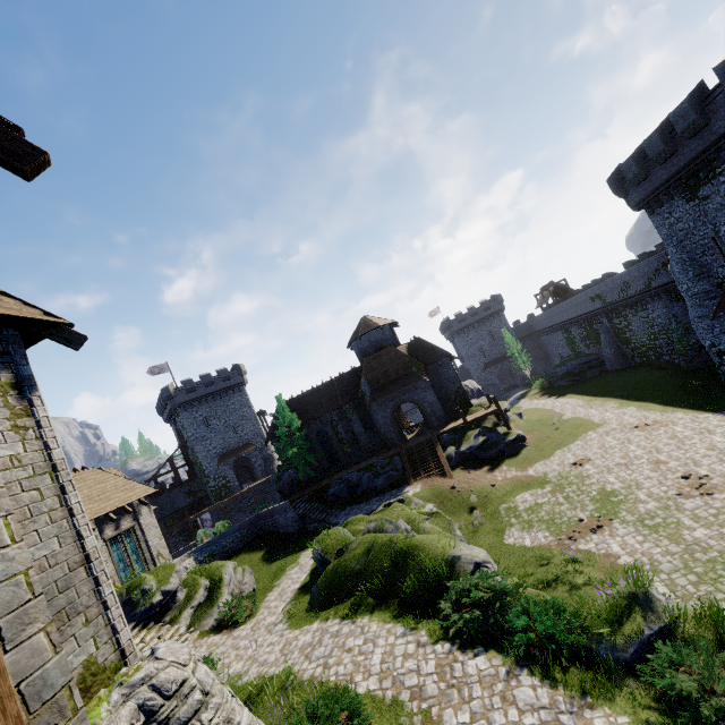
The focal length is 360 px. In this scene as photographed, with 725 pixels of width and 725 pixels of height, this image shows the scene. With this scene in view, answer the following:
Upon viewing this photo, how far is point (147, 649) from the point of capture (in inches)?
230

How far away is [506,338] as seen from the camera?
59.9 metres

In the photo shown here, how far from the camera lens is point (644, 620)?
26.0 ft

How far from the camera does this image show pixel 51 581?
5.04m

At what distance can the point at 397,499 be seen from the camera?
953 inches

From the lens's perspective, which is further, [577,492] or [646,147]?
[646,147]

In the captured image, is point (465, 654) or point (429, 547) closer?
point (465, 654)

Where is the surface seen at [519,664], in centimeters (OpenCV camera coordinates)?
(368, 707, 849)

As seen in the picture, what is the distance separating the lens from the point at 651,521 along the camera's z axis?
1472 cm

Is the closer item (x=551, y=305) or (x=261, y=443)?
(x=261, y=443)

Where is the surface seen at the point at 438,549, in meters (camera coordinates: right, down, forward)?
(2.79, 6.83, 13.21)

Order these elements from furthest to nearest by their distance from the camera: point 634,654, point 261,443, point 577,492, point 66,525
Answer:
point 261,443 > point 577,492 > point 634,654 > point 66,525

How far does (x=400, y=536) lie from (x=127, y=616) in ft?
44.8

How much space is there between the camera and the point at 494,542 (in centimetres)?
1867

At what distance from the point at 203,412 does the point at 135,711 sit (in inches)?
1984

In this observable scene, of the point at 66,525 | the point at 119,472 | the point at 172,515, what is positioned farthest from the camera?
the point at 172,515

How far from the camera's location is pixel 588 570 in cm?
1345

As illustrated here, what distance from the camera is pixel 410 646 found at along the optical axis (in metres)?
10.0

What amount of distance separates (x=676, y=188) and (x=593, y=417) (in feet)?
57.0

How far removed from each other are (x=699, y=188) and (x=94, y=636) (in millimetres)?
32639

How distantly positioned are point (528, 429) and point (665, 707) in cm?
2895

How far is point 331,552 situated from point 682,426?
21.6 meters

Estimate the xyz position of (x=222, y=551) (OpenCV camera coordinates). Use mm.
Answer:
(-11066, 14918, 28672)
